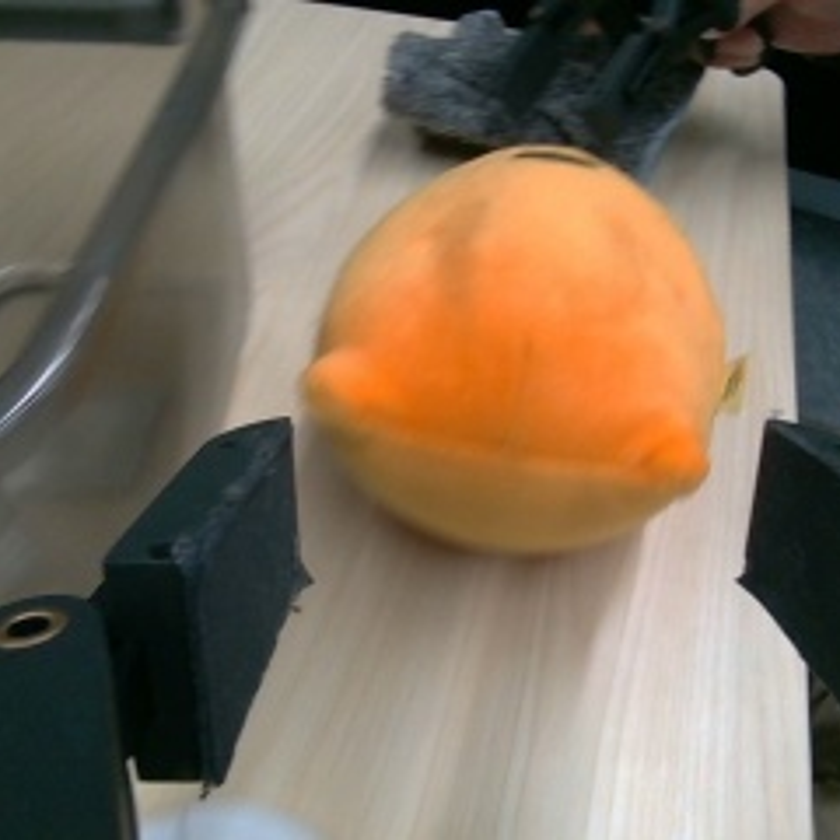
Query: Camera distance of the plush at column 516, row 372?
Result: about 18.8 cm
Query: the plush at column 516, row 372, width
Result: about 12.5 cm
